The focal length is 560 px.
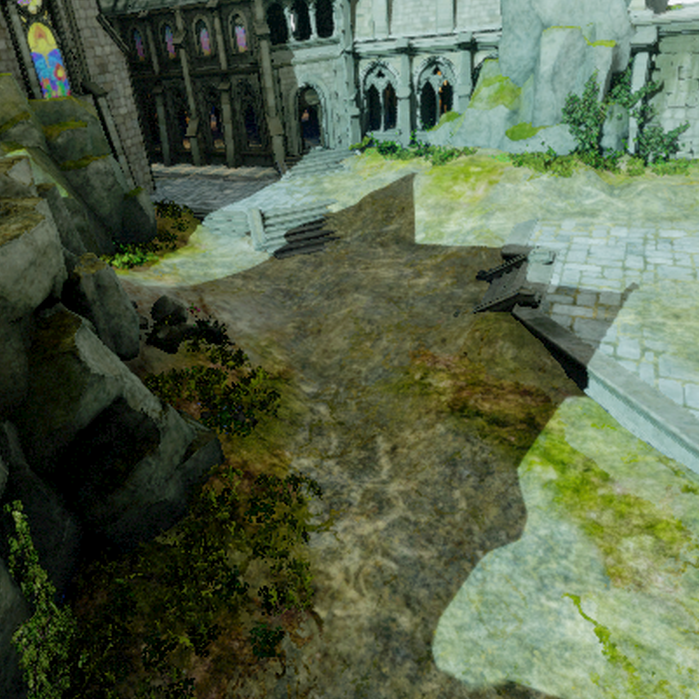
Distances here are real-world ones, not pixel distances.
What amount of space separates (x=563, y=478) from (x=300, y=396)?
6.92 m

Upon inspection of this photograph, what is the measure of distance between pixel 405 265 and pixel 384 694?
49.0 ft

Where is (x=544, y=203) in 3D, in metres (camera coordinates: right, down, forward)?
(7.75, -6.05, 22.96)

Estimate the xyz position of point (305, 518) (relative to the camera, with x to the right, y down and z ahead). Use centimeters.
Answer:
(-101, 347, 1235)

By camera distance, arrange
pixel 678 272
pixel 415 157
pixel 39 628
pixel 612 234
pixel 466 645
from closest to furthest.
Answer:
1. pixel 39 628
2. pixel 466 645
3. pixel 678 272
4. pixel 612 234
5. pixel 415 157

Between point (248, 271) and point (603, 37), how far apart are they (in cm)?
1825

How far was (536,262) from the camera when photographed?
19.0 m

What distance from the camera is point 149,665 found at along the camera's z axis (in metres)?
10.0

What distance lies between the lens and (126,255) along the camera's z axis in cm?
2012

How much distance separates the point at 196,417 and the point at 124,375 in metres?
3.48

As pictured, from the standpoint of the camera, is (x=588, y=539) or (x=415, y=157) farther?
(x=415, y=157)

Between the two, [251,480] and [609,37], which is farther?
[609,37]

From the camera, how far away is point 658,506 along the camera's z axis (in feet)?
39.1

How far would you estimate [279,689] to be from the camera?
9.88m

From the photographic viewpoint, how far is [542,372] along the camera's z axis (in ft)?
50.5

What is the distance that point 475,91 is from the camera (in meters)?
27.3

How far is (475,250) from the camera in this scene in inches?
842

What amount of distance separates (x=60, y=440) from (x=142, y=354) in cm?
570

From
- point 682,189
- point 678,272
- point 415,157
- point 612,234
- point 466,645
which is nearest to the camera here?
point 466,645

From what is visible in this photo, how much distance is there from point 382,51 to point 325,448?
76.7 ft

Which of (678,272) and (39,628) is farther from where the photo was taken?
(678,272)

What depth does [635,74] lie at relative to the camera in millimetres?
24833

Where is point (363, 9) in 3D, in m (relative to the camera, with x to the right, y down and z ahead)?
(0.74, -18.30, 28.01)
